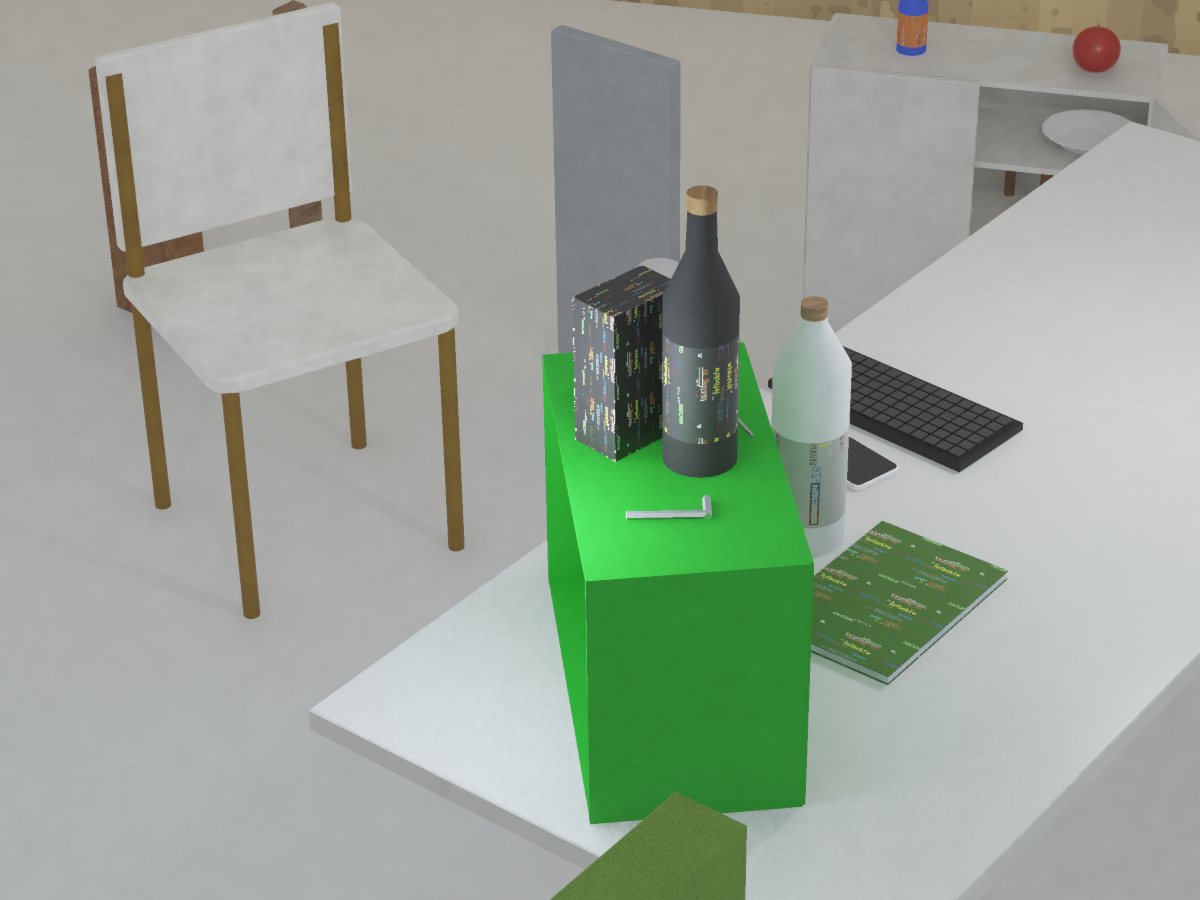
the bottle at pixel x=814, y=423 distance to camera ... 3.06 metres.
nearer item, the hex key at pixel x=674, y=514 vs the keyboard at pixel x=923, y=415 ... The hex key.
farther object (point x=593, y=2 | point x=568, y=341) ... Point x=593, y=2.
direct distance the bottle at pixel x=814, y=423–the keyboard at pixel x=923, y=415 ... 0.36 metres.
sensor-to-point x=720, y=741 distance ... 2.72 metres.
